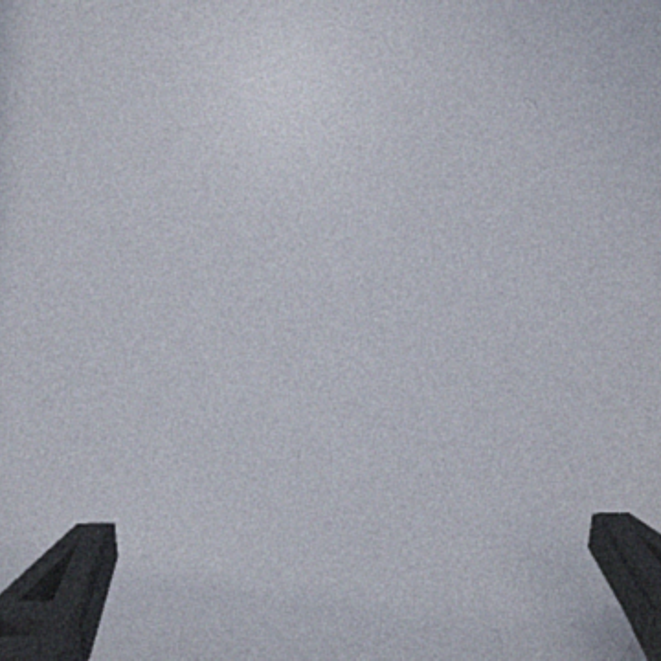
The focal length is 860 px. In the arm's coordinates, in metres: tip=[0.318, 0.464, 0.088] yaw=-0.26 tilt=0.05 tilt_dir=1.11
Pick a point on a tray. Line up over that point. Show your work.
Tray: at (291, 311)
Going straight down, the gripper lands at: (311, 293)
Gap right in the picture ≈ -0.005 m
Gap up in the picture ≈ -0.004 m
Picture right, in the arm's axes = (cos(yaw), sin(yaw)) = (cos(-0.26), sin(-0.26)) = (0.966, -0.257)
Picture up, in the arm's axes = (-sin(yaw), cos(yaw)) = (0.257, 0.966)
Move = gap right × picture right + gap up × picture up = -0.005 × (0.966, -0.257) + (-0.004) × (0.257, 0.966) = (-0.006, -0.003) m
Target = tip + move = (0.318, 0.464) + (-0.006, -0.003) = (0.312, 0.461) m
Distance to move = √((-0.006)² + (-0.003)²) = 0.007 m
Lined up to begin with (within 0.02 m)? 0.007 < 0.02, so yes
